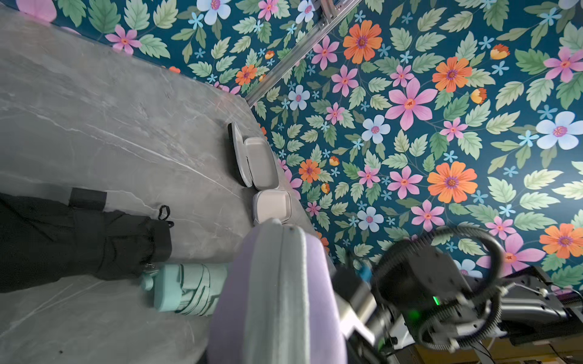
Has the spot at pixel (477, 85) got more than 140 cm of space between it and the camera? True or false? False.
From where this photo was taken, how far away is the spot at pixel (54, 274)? Approximately 18.9 cm.
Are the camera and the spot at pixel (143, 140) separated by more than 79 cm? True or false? False.
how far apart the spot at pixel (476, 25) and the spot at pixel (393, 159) Approximately 38.5 cm.
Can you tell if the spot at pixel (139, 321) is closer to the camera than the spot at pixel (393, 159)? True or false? True.
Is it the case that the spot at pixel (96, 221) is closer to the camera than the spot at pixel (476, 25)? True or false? True.
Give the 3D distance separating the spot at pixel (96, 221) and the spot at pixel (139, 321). Approximately 12.4 cm.
